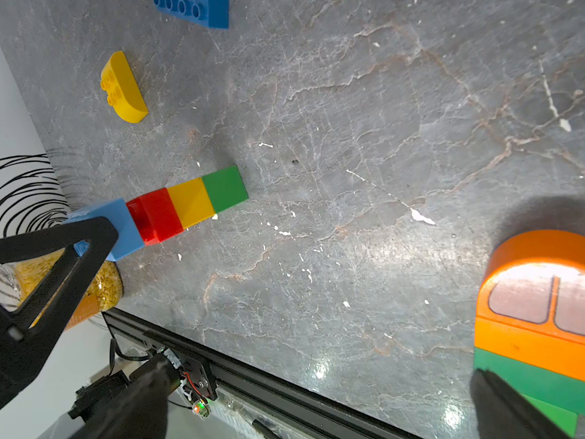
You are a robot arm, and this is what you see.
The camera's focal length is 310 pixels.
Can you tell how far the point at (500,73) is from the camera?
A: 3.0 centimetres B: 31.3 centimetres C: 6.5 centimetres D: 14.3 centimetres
D
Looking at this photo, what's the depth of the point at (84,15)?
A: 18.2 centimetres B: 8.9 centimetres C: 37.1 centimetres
C
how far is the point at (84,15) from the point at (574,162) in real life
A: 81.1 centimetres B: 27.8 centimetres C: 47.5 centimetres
C
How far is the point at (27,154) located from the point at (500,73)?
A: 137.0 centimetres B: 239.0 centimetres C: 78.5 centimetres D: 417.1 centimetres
C
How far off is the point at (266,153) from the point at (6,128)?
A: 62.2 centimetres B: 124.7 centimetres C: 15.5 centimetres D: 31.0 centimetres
A
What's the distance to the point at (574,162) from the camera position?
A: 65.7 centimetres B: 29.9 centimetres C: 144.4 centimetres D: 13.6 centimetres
D
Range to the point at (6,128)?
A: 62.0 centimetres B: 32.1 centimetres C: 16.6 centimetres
A
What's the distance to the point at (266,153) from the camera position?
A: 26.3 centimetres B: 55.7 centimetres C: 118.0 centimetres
A
